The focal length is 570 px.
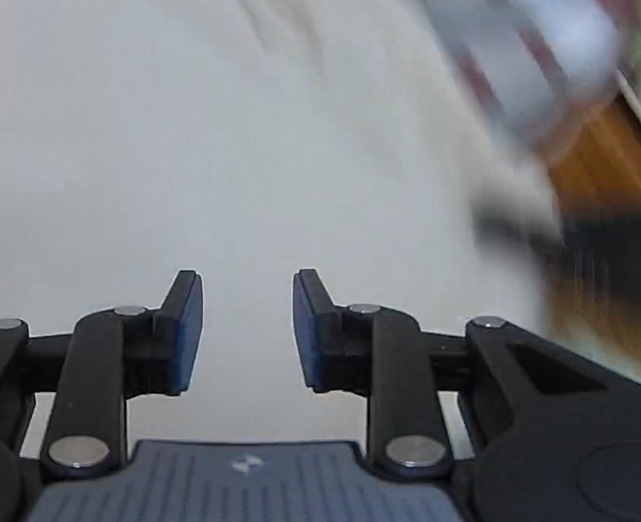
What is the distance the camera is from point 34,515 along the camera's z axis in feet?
0.170

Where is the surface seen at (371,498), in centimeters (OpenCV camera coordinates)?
(0.6, 2.6, 5.9)

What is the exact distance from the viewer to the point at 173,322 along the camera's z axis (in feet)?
0.357

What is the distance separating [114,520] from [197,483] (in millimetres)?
11

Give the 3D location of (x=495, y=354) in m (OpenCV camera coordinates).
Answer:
(0.030, 0.016, 0.094)

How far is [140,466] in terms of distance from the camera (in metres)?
0.063

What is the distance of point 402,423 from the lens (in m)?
0.075

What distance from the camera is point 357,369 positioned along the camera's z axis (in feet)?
0.379

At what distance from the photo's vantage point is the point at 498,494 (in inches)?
2.32

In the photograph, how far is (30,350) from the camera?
9.1 centimetres

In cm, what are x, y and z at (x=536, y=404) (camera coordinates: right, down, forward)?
(3.1, 2.1, 7.5)

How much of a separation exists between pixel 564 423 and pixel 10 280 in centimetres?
25.0

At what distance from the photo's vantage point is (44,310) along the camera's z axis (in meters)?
0.250

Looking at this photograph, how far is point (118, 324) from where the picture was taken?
3.90 inches
